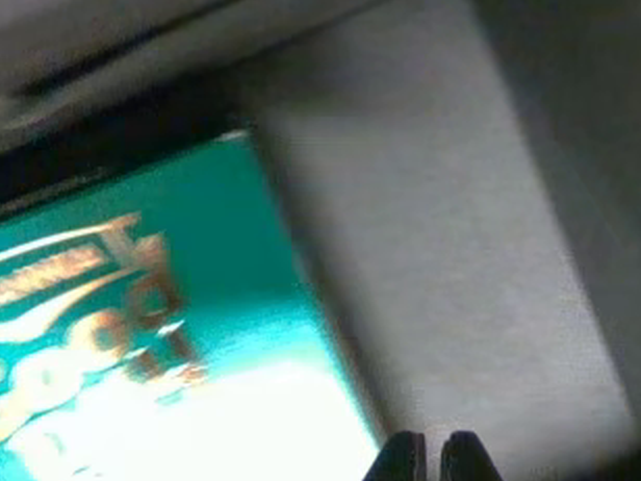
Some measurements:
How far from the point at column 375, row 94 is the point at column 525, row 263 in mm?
55
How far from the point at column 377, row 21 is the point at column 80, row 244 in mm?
78
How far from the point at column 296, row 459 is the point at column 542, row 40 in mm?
88
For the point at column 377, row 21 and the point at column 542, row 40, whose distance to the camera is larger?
point at column 377, row 21
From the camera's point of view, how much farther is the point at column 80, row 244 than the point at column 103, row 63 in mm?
35
